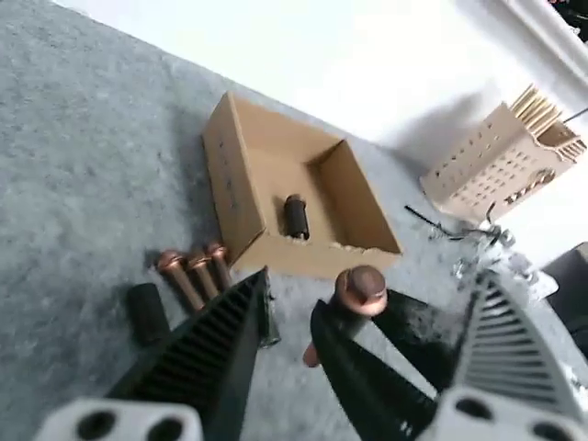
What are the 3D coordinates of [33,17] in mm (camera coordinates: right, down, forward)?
(-229, -178, 363)

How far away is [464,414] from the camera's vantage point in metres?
0.07

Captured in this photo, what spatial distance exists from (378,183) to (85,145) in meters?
0.37

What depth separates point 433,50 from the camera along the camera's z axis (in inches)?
21.19

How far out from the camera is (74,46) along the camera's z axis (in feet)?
1.22

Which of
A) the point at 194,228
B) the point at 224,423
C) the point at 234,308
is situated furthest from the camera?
the point at 194,228

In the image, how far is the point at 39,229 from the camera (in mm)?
245

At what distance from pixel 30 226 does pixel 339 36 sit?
15.47 inches

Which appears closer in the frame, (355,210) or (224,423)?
(224,423)

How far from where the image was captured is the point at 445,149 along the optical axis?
702 mm

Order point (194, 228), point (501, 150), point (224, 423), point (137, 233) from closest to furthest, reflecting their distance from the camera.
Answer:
point (224, 423) → point (137, 233) → point (194, 228) → point (501, 150)

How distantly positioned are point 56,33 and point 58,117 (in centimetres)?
11.3

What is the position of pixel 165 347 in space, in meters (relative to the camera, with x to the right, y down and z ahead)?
(-0.029, 0.029, 0.095)

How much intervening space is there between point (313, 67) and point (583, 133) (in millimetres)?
564

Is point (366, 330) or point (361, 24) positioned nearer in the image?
point (366, 330)

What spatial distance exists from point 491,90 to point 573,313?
97.8 centimetres

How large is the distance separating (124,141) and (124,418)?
300 mm

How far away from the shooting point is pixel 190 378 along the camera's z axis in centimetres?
8.7

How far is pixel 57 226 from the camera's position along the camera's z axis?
9.97 inches

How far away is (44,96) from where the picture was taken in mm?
314

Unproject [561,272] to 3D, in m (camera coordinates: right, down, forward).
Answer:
(0.817, 0.157, 1.266)

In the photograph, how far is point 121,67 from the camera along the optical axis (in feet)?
1.29

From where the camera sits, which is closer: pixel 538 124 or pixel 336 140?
pixel 336 140
